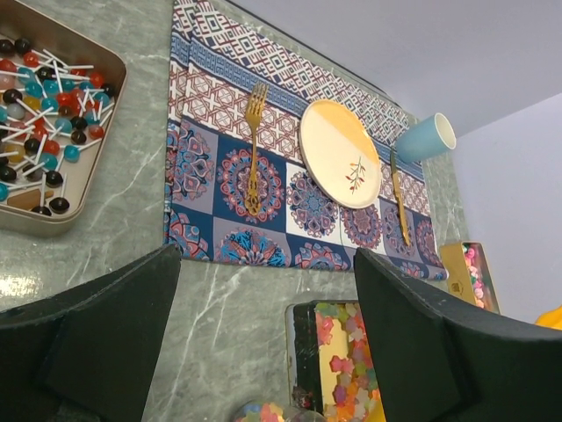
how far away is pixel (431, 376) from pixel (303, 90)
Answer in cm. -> 59.5 cm
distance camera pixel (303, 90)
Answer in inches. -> 24.1 in
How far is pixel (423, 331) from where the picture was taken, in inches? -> 3.0 in
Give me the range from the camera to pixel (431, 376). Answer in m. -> 0.073 m
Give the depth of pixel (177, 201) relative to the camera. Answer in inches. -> 15.5 in
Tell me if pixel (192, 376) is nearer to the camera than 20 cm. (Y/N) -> N
